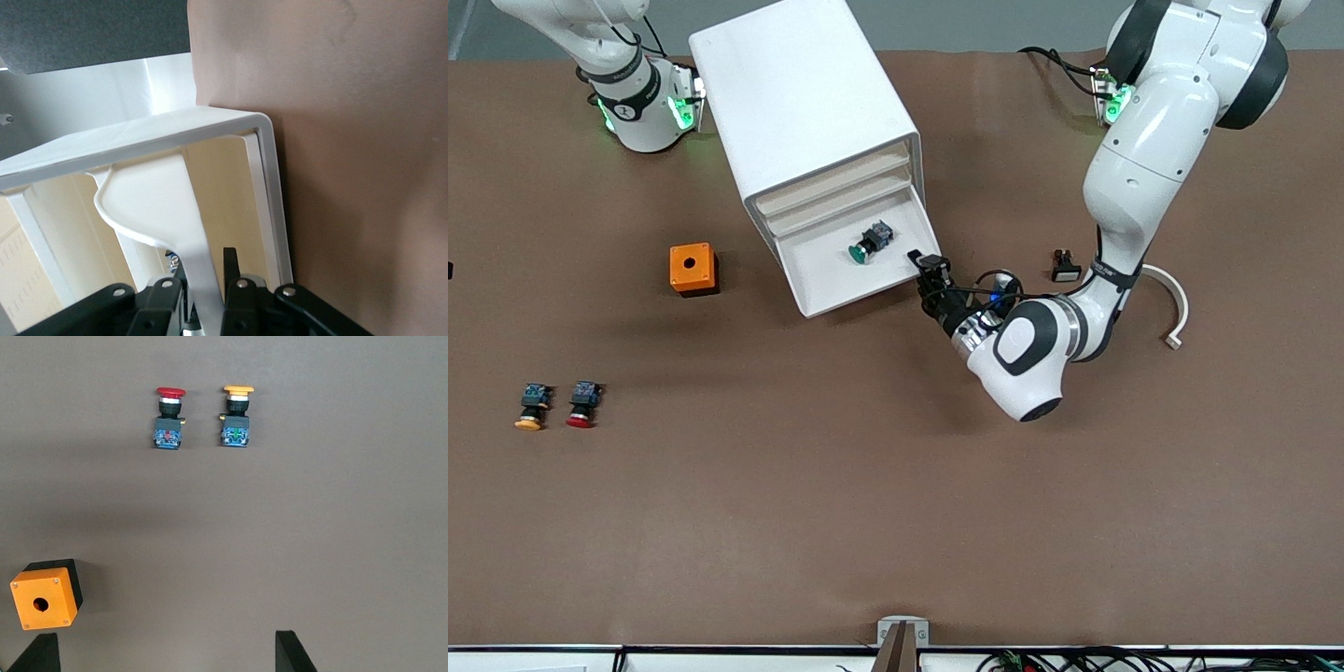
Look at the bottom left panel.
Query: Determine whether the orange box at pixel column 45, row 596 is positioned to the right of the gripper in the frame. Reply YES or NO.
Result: NO
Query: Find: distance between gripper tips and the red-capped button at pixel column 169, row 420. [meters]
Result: Around 0.354 m
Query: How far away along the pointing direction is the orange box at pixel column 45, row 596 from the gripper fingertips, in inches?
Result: Around 13.3 in
